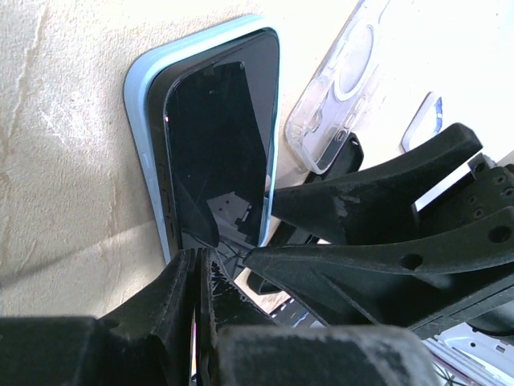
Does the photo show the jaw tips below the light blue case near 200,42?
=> Yes.
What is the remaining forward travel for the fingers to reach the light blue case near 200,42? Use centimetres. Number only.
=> 4.3
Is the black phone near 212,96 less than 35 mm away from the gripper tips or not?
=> No.
